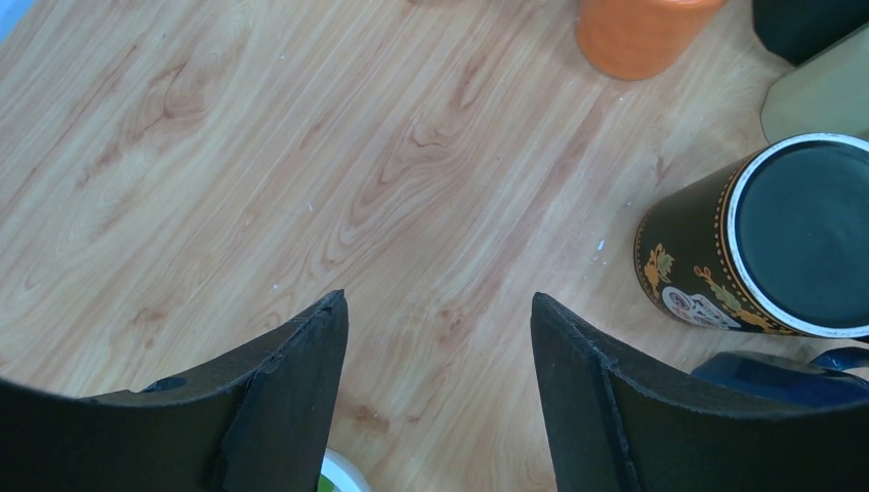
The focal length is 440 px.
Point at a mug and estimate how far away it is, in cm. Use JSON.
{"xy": [752, 241], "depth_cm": 21.4}
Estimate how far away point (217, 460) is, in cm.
6.2
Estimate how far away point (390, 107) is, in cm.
34.3
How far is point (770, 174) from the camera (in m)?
0.218
